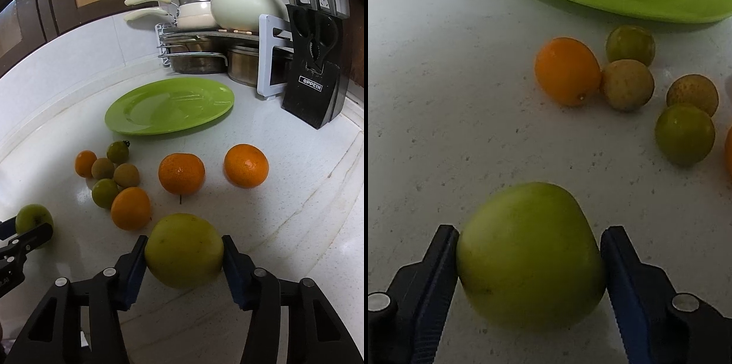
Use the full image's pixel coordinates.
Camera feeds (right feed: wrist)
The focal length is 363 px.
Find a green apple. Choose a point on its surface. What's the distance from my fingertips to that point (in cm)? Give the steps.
Where the fingertips would meet: at (529, 237), depth: about 13.1 cm
Green apple: at (532, 264), depth: about 9.3 cm
Ahead = object depth - fingertip depth = 9.3 - 13.1 = -3.8 cm
Right of the fingertips: about 0.1 cm
Down from the fingertips: about -0.2 cm
Distance = sqrt(ahead^2 + right^2 + down^2) = sqrt((-3.8)^2 + 0.1^2 + (-0.2)^2) = 3.8 cm
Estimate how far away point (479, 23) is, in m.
0.226
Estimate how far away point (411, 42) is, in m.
0.215
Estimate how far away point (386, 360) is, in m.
0.060
